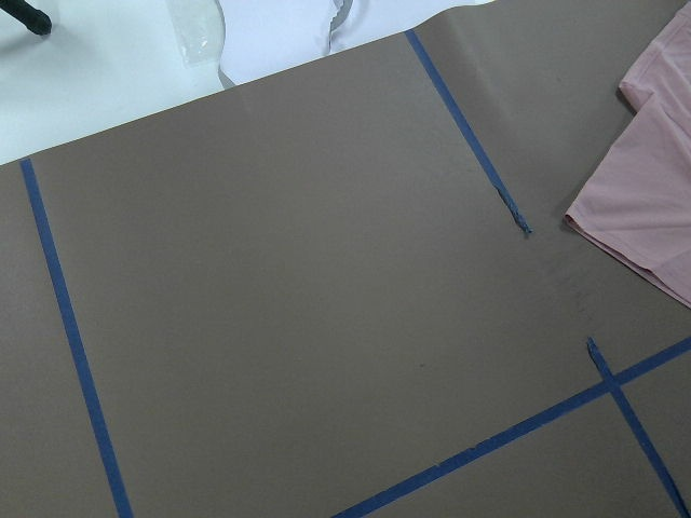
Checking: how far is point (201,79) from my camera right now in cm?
62.0cm.
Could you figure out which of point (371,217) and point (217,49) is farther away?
Point (217,49).
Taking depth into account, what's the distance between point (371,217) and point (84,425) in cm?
29.7cm.
